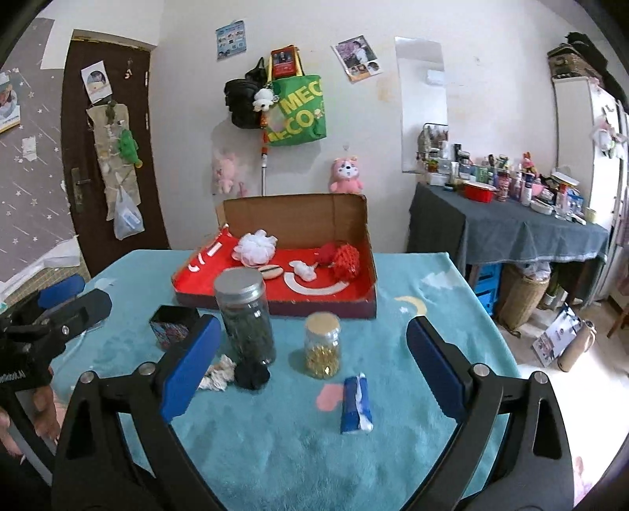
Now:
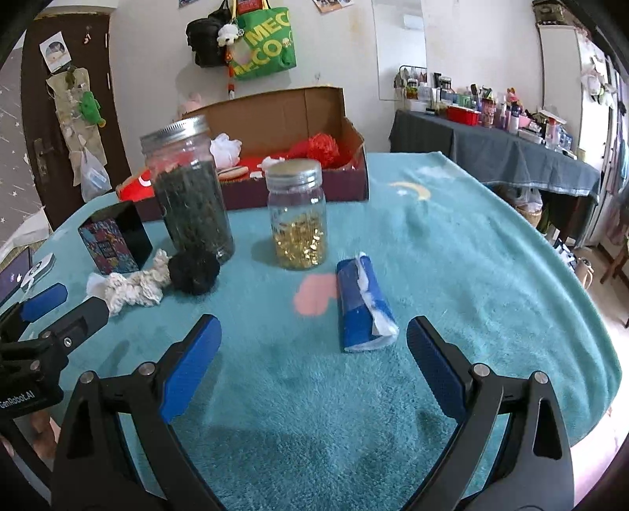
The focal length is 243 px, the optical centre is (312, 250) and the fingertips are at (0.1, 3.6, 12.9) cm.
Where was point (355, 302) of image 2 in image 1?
[351, 408]
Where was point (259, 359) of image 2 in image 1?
[293, 433]
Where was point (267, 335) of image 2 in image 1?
[299, 420]
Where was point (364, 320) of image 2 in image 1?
[354, 419]
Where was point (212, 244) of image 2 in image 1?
[264, 357]
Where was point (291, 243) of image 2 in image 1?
[316, 363]
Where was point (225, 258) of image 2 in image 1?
[270, 362]
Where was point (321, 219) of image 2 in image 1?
[337, 349]
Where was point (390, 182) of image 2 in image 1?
[397, 297]
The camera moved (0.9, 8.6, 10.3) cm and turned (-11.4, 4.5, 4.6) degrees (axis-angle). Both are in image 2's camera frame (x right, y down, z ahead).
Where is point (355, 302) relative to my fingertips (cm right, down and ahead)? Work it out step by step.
Same point in image 1: (351, 408)
Lens distortion: too large to triangulate
Depth by eye: about 14.4 cm
Right of the camera = (x - centre x) * depth / focal length = (355 - 312) * 14.4 / 243 = 2.5 cm
Down from the camera = (y - centre y) * depth / focal length = (302 - 250) * 14.4 / 243 = 3.1 cm
Offset = (right, down, depth) - fingertips = (2.5, 3.1, 14.4) - (0.1, 3.6, 12.9) = (2.4, -0.5, 1.5) cm
Between the fingers? no
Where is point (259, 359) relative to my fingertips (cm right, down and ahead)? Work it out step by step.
Same point in image 1: (293, 433)
Lens distortion: too large to triangulate
Depth by eye: about 13.0 cm
Right of the camera: about -3.1 cm
Down from the camera: about 6.4 cm
Offset = (right, down, depth) - fingertips = (-3.1, 6.4, 13.0) - (0.1, 3.6, 12.9) = (-3.2, 2.8, 0.1) cm
Between the fingers? no
